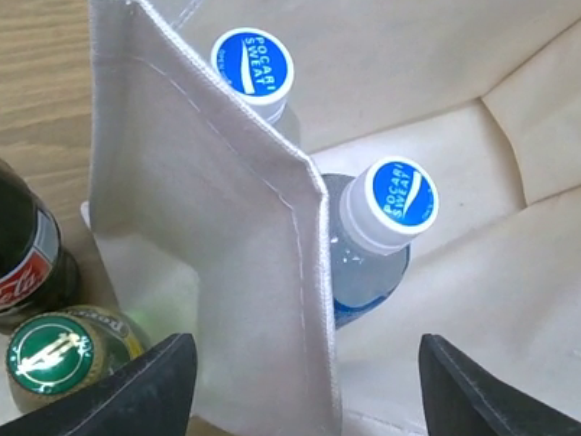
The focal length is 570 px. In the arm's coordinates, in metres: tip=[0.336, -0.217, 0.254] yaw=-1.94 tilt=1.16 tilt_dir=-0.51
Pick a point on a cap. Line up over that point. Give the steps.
Cap: at (250, 59)
Where the gripper would land: (306, 347)
Gap right in the image ≈ -0.014 m
Gap up in the image ≈ 0.102 m
Image right, in the arm's axes = (cos(yaw), sin(yaw)) = (cos(-1.94), sin(-1.94)) = (-0.361, -0.933)
Image up, in the arm's axes = (-sin(yaw), cos(yaw)) = (0.933, -0.361)
Move = gap right × image right + gap up × image up = -0.014 × (-0.361, -0.933) + 0.102 × (0.933, -0.361) = (0.100, -0.024) m
Goal = tip + move = (0.336, -0.217) + (0.100, -0.024) = (0.436, -0.241) m
Distance to move = √(0.100² + (-0.024)²) = 0.103 m
Lined up before moving (within 0.02 m)? 0.103 ≥ 0.02, so no
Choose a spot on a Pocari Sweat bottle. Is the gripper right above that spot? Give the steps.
Pocari Sweat bottle: at (382, 208)
Where the gripper would land: (306, 347)
Gap right in the image ≈ 0.017 m
Gap up in the image ≈ 0.037 m
Image right, in the arm's axes = (cos(yaw), sin(yaw)) = (cos(-1.94), sin(-1.94)) = (-0.361, -0.933)
Image up, in the arm's axes = (-sin(yaw), cos(yaw)) = (0.933, -0.361)
Move = gap right × image right + gap up × image up = 0.017 × (-0.361, -0.933) + 0.037 × (0.933, -0.361) = (0.028, -0.029) m
Goal = tip + move = (0.336, -0.217) + (0.028, -0.029) = (0.364, -0.246) m
Distance to move = √(0.028² + (-0.029)²) = 0.040 m
Lined up (within 0.02 m)? 0.040 ≥ 0.02, so no
